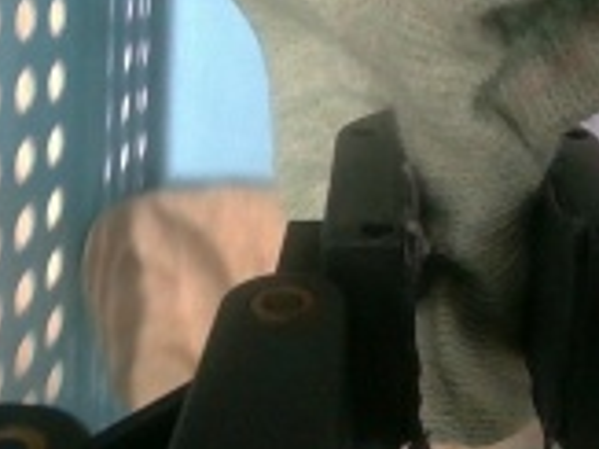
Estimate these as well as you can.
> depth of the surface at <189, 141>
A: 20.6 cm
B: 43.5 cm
A
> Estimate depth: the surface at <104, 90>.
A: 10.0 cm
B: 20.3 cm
B
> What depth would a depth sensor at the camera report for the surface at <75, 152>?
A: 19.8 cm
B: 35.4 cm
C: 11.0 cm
A
